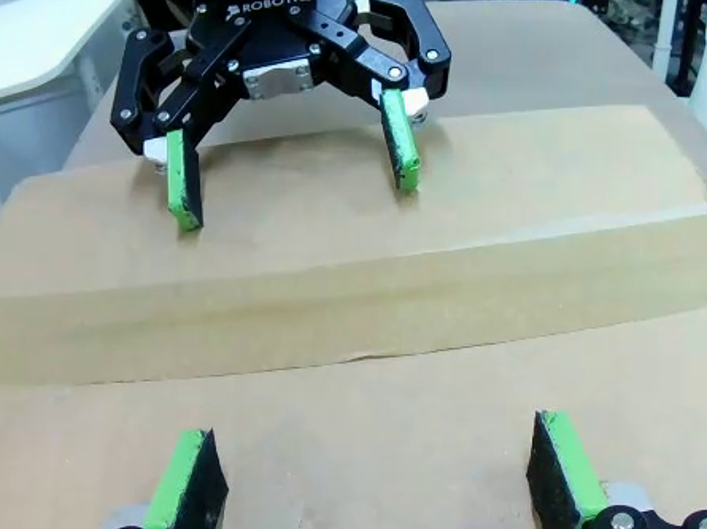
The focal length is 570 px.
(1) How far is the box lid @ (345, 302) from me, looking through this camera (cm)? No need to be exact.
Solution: ~19 centimetres.
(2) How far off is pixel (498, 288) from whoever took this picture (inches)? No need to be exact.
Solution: ~7 inches.
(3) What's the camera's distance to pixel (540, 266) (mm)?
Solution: ~193 millimetres.
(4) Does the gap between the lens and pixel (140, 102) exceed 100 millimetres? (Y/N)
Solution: Y.
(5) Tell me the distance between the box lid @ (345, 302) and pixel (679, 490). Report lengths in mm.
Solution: ~118 millimetres.
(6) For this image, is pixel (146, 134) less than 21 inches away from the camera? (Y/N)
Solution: Y.
